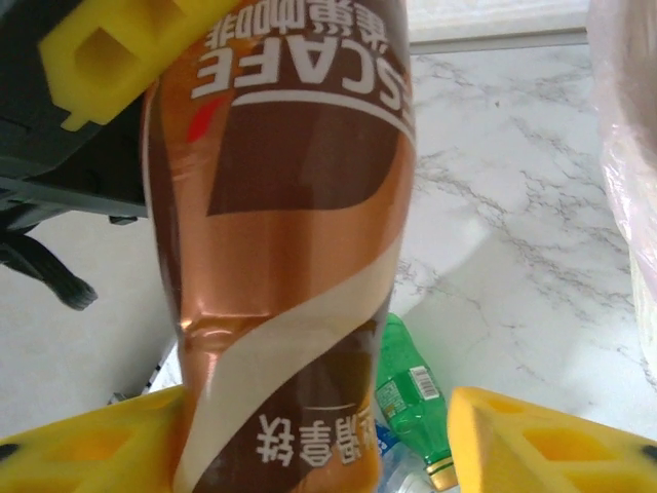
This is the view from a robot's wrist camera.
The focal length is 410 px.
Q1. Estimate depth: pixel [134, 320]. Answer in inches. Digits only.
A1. 26.0

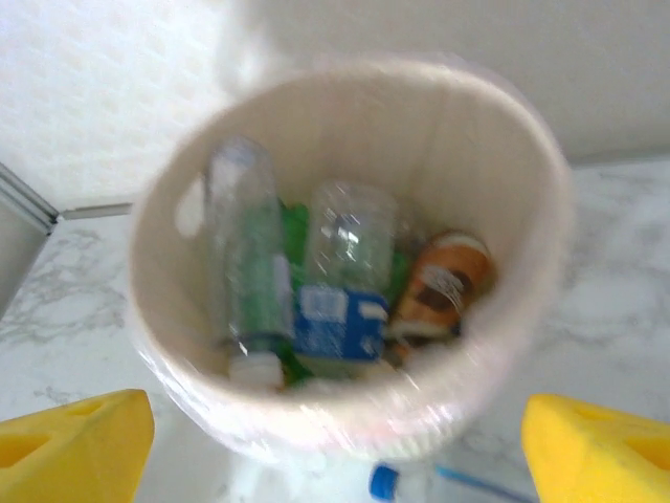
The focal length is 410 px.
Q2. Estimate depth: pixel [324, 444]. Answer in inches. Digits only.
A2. 6.9

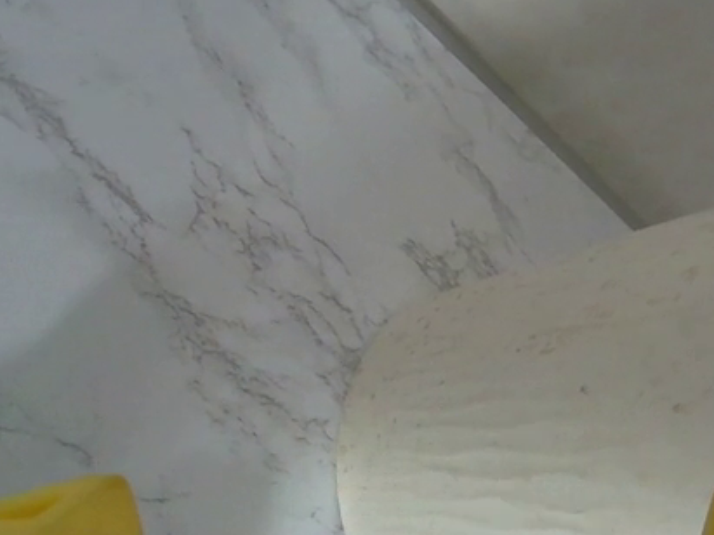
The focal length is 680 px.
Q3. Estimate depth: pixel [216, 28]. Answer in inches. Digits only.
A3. 15.0

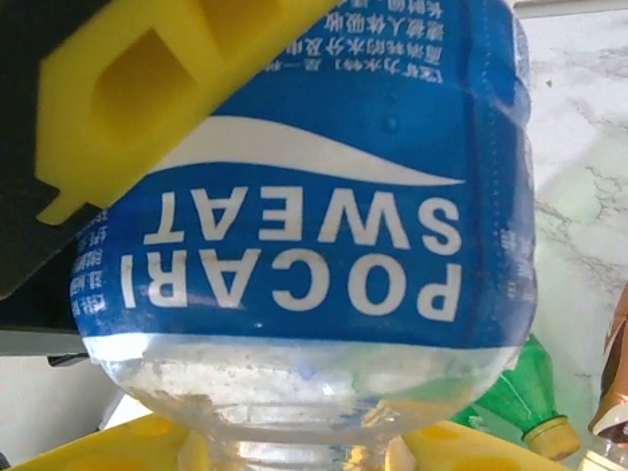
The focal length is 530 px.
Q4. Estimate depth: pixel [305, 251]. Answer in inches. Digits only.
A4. 2.1

